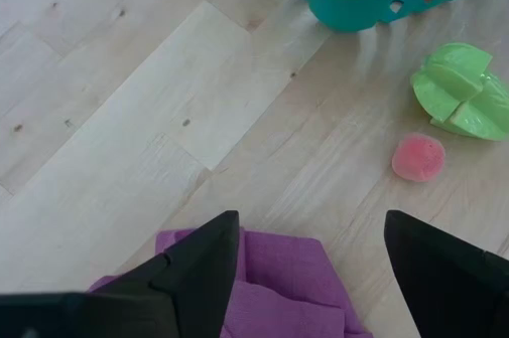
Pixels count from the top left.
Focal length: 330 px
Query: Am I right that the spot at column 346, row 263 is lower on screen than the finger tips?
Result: Yes.
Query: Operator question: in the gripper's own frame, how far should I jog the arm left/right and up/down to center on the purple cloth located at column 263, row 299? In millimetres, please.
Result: The gripper should go 21 millimetres to the left and 60 millimetres down.
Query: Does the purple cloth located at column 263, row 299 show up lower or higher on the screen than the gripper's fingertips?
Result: The purple cloth located at column 263, row 299 is lower in the 2D image.
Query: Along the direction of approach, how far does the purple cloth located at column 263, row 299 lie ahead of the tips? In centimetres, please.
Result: Around 3.4 centimetres forward.
